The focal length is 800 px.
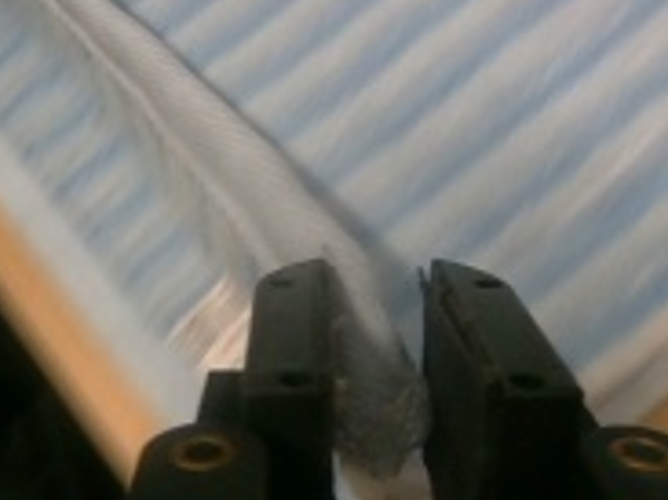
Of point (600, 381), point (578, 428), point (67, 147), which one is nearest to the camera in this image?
point (578, 428)

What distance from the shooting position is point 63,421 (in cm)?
20.4

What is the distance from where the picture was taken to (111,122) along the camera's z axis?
22.0 centimetres

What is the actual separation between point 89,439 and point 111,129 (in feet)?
0.277

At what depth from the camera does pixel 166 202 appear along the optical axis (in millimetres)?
204

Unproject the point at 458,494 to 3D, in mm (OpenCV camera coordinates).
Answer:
(13, 26, 85)

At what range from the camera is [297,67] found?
21.7 centimetres

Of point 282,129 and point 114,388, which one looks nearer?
point 114,388

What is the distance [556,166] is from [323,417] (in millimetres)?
127

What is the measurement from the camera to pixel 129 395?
18.0 cm

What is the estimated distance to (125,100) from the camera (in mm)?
214

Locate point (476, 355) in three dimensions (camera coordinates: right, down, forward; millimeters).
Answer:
(15, 11, 84)

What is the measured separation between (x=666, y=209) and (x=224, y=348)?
0.336 feet

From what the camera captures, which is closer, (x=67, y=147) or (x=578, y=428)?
(x=578, y=428)

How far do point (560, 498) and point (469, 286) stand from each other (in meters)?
0.031

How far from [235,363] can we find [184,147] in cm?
5.7

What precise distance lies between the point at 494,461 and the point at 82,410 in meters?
0.130

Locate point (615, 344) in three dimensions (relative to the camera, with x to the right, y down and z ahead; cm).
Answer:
(5.8, 2.0, 16.5)

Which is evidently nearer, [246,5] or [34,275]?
[34,275]

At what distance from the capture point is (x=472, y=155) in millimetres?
193

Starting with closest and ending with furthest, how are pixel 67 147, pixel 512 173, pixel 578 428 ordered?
pixel 578 428 → pixel 512 173 → pixel 67 147

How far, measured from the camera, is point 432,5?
0.715 ft

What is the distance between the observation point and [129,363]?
18.4cm
